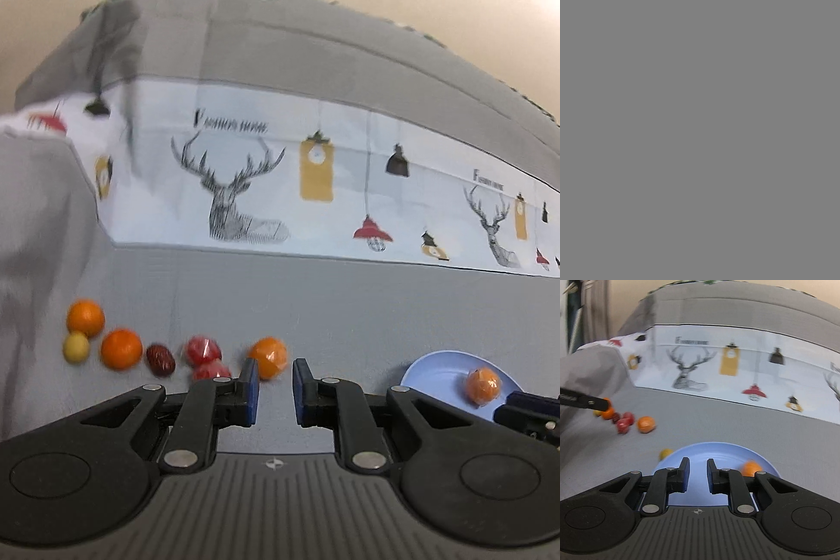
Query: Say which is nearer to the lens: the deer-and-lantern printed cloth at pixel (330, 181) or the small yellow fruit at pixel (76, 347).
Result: The small yellow fruit
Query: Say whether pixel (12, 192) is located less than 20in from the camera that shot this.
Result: Yes
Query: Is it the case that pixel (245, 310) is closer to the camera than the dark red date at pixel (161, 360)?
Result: No
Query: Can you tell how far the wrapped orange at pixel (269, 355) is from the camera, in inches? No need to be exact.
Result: ~11in
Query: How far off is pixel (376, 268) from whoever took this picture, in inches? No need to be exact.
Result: ~19in
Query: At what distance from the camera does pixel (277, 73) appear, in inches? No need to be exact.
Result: ~19in
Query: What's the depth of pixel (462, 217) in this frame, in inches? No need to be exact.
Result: ~25in
